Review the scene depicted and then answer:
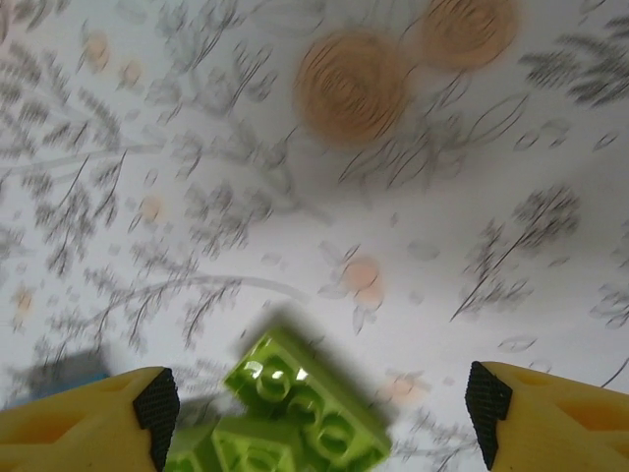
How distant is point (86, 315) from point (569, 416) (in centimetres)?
19.6

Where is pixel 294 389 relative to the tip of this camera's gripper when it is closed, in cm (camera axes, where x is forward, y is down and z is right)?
(5.5, 2.4, -1.0)

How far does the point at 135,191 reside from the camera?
16.4 centimetres

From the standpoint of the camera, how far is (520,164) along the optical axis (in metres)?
0.121

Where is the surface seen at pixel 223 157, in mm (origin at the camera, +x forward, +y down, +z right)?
(149, -30, -36)

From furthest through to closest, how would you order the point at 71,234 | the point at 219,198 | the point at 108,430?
the point at 71,234 > the point at 219,198 > the point at 108,430

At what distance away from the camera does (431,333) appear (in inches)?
5.47

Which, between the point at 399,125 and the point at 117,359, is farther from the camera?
the point at 117,359

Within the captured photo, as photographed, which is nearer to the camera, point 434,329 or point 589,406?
point 589,406

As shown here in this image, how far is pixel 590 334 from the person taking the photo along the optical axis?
12.4 centimetres

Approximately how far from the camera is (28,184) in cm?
18.0

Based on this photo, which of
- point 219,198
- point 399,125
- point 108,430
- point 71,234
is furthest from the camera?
point 71,234

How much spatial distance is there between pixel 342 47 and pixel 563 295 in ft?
0.361

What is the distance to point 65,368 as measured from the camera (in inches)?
7.76

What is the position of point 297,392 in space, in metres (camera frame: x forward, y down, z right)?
(0.148, 0.061, -0.008)

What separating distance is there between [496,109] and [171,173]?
0.123 metres

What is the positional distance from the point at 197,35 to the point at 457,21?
0.092m

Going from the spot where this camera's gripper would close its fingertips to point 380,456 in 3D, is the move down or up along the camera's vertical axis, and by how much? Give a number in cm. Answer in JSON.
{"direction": "down", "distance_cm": 4.6}

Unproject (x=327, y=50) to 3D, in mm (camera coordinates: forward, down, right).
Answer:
(130, -63, 4)

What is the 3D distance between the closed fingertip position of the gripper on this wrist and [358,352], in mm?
58

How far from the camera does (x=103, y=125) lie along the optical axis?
162 millimetres

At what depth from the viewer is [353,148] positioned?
0.134 metres

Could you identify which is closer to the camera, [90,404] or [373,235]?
[90,404]

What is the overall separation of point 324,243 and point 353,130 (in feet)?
0.138

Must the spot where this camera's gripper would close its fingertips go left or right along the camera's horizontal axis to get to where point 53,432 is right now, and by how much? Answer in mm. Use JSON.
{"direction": "left", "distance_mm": 50}

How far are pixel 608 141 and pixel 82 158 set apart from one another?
0.652ft

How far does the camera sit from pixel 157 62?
0.149m
